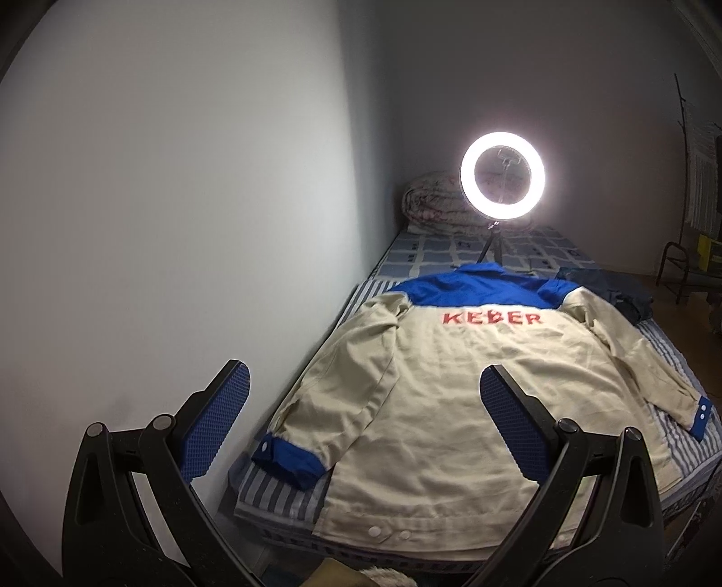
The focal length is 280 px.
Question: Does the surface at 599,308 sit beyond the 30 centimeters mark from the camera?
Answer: Yes.

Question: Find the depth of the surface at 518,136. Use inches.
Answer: 25.3

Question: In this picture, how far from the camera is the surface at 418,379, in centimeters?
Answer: 49.2

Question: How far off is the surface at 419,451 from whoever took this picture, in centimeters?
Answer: 35.3

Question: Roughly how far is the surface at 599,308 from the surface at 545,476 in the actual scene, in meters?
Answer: 0.724

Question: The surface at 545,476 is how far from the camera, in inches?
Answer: 2.1

